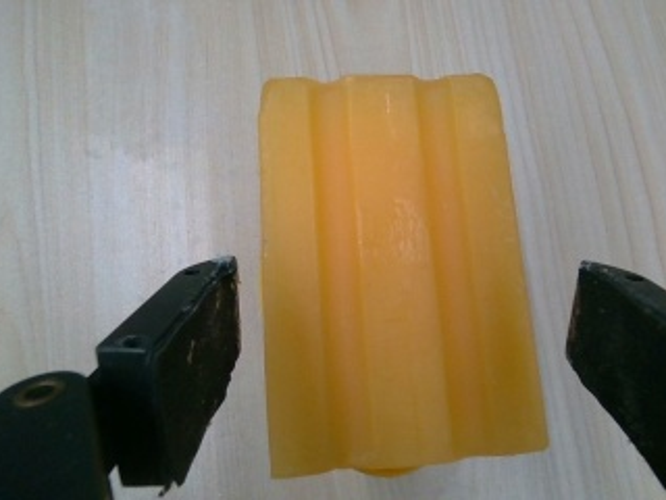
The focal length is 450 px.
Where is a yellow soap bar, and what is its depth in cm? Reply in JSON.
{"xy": [400, 365], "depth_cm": 11.5}
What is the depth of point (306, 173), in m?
0.123
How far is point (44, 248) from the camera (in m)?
0.199
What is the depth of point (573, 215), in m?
0.218
